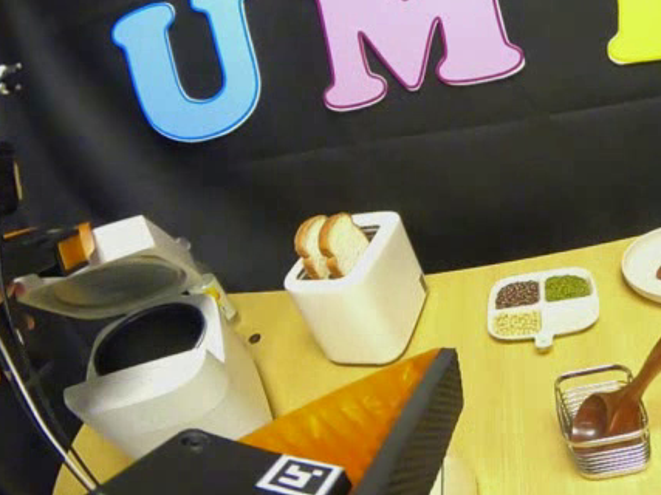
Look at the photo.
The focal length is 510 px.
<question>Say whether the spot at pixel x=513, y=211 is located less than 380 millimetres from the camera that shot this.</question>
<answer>no</answer>
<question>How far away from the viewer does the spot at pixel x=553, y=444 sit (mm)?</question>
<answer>~444 millimetres</answer>
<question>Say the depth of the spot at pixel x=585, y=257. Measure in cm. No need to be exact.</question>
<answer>~69 centimetres</answer>
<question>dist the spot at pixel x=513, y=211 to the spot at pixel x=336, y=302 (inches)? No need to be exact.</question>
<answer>~16 inches</answer>
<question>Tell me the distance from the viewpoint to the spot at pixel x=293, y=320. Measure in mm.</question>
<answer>~873 millimetres</answer>
